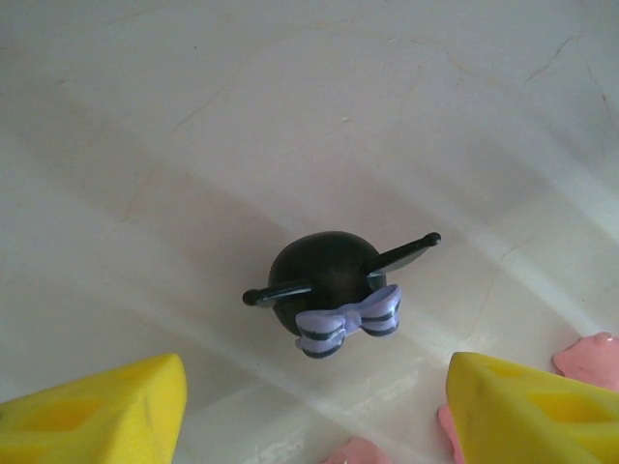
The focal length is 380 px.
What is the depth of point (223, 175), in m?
0.15
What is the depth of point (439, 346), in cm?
16.5
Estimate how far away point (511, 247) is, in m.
0.18
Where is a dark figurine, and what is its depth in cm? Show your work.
Location: (330, 292)
Edge pixels: (304, 237), (398, 315)
Span in the image = √((398 − 304)² + (315 − 237)²) = 122 px
Real span ≈ 3.6 cm
Depth = focal length × real span / span in the image = 380 × 3.6 / 122 = 11.2 cm
